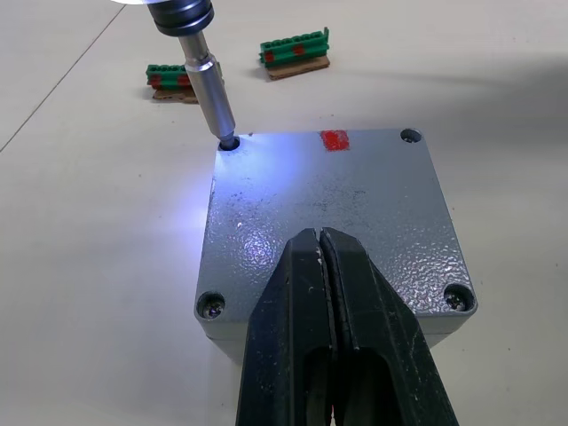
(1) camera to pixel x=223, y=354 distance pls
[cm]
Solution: Close to 13.0 cm.
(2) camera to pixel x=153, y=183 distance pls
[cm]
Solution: Close to 18.4 cm.
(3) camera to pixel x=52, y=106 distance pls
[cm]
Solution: Close to 22.7 cm.
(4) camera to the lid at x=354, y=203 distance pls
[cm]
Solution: Close to 11.0 cm.
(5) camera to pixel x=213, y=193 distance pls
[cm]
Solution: Close to 11.4 cm.
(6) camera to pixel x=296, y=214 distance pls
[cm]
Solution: Close to 10.8 cm.
